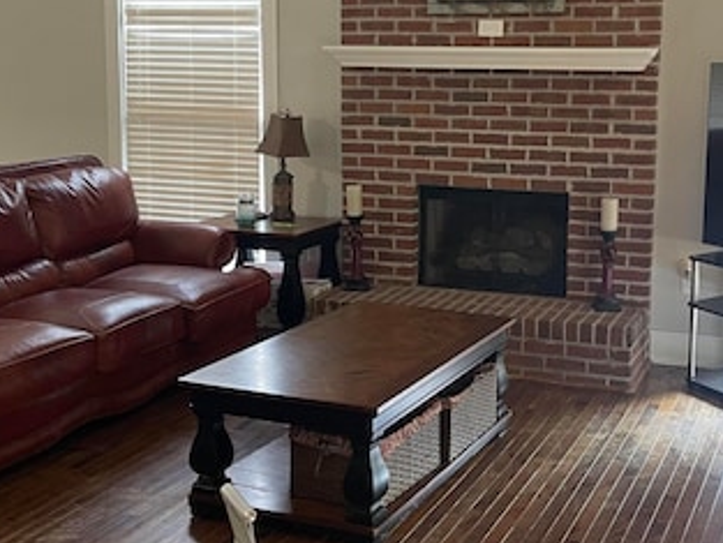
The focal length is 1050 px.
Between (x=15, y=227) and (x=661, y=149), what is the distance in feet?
9.95

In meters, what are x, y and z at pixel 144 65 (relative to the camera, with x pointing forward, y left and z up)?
(6.16, 1.28, 1.22)

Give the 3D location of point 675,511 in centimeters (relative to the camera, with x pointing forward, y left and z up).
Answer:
(356, -107, -81)

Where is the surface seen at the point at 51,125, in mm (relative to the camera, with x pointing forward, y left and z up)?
(6450, 1888, 896)

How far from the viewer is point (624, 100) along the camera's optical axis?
5006 mm

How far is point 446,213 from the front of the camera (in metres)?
5.52

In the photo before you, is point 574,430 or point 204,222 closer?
point 574,430

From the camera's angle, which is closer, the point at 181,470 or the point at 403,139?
the point at 181,470

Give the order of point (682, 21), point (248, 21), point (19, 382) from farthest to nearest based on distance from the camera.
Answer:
point (248, 21) > point (682, 21) > point (19, 382)

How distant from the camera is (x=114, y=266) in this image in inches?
202

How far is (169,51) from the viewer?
608cm

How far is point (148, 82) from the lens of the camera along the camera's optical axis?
6171 millimetres

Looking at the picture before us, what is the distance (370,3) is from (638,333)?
2191mm

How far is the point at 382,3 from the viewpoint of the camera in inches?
213

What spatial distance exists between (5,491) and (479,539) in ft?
5.46

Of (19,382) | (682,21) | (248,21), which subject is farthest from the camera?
(248,21)

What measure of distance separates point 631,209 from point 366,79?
156 cm

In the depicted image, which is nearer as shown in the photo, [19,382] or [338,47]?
[19,382]

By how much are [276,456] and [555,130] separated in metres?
2.28

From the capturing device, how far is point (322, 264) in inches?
223

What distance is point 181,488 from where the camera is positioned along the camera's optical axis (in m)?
3.80

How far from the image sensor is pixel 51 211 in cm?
483

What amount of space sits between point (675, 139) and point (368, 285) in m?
1.74
